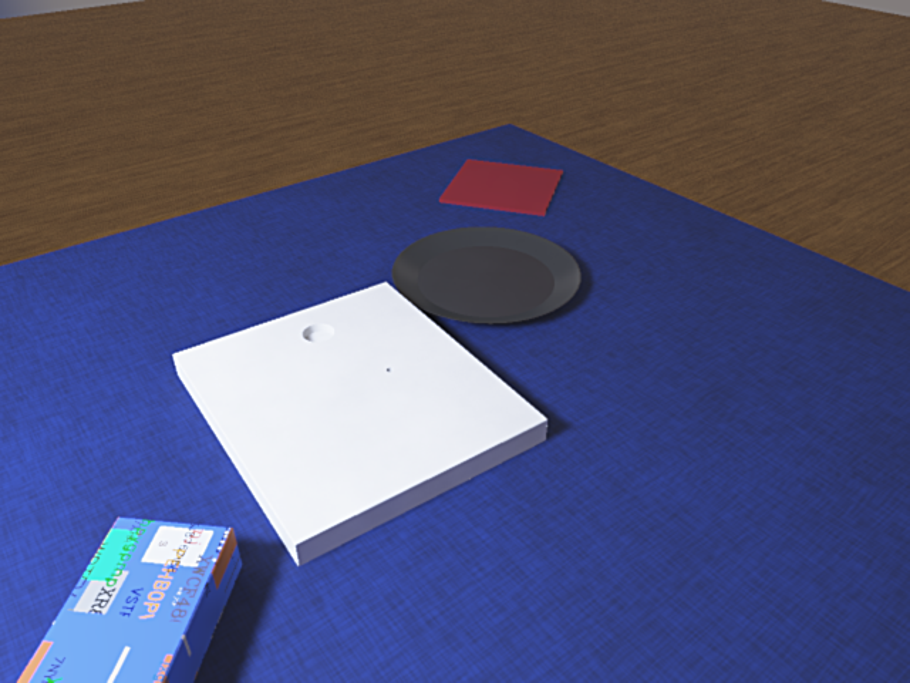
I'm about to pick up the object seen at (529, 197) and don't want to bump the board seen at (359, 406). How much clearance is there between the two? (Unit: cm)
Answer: 17.2 centimeters
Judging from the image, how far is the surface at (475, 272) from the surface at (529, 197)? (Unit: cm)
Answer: 14.6 centimeters
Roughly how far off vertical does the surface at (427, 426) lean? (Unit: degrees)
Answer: 90°
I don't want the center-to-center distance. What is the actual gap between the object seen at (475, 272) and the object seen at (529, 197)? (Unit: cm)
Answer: 5.3 centimeters
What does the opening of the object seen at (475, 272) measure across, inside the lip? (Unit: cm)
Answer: 14.2 centimeters
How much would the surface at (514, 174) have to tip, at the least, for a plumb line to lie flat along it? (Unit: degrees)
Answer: 90°
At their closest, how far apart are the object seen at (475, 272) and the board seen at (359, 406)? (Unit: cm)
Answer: 0.5 centimeters
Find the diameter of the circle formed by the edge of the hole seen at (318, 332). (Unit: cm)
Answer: 2.1 centimeters
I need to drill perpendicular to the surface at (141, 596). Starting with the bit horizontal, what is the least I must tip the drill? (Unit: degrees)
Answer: 90°
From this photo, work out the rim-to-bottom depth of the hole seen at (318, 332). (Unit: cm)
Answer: 0.7 centimeters
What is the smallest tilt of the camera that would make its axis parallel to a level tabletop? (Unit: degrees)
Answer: 36°
